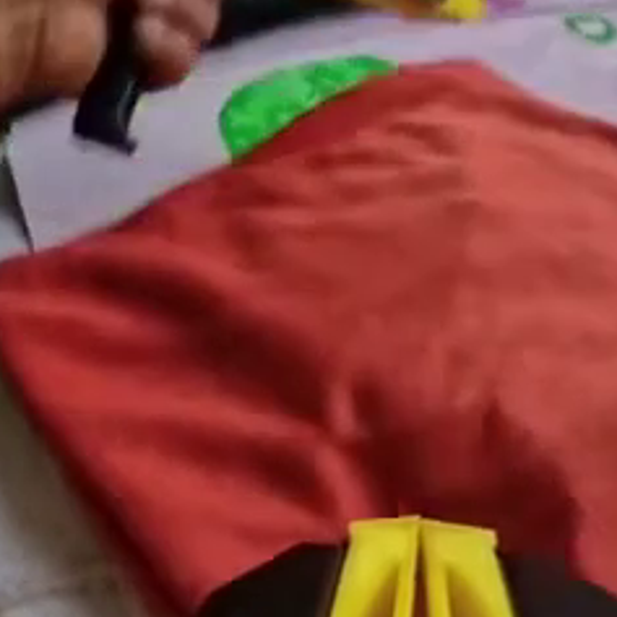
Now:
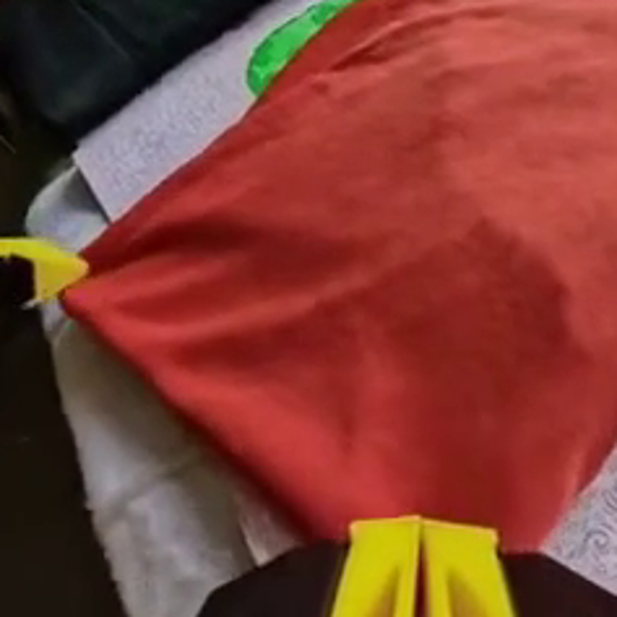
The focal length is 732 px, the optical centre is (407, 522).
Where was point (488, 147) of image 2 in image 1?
[502, 308]
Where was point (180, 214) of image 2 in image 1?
[137, 260]
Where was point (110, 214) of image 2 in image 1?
[36, 230]
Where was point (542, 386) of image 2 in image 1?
hidden
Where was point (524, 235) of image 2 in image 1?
[528, 439]
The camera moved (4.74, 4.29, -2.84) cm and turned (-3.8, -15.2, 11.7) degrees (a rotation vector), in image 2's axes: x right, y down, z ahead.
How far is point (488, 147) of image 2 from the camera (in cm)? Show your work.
In image 1: (502, 308)
Lens distortion: too large to triangulate
Depth ≈ 25.8 cm
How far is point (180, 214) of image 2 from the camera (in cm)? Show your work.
In image 1: (137, 260)
Lens distortion: too large to triangulate
Depth ≈ 31.6 cm
